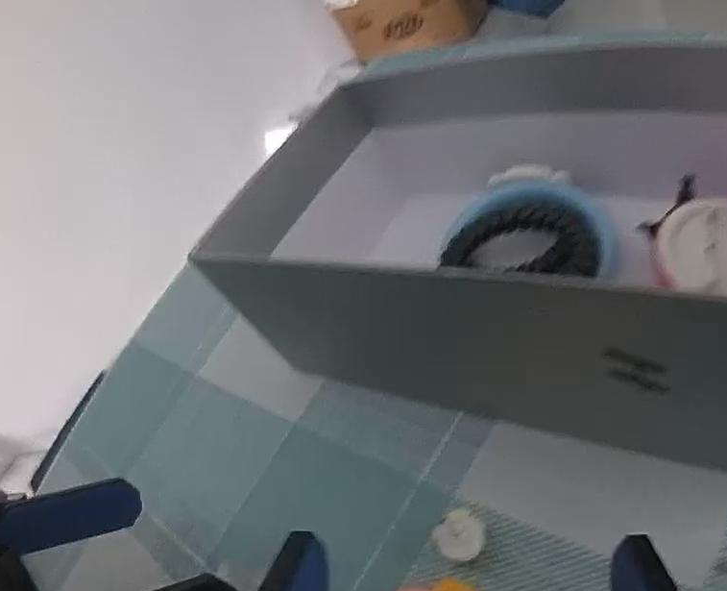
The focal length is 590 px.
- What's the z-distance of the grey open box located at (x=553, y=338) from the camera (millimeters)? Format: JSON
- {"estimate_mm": 114}
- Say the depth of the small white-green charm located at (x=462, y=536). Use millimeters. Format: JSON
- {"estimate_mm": 136}
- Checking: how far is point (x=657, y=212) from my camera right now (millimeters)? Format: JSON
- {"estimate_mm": 181}
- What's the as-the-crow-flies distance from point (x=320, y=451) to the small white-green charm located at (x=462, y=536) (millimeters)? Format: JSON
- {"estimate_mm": 66}
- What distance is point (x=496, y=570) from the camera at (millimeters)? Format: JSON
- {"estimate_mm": 133}
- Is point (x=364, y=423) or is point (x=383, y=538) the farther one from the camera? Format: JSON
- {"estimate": "point (x=364, y=423)"}
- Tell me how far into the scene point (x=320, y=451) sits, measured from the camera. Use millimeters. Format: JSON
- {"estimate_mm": 190}
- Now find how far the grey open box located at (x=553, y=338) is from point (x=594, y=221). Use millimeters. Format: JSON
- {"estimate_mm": 78}
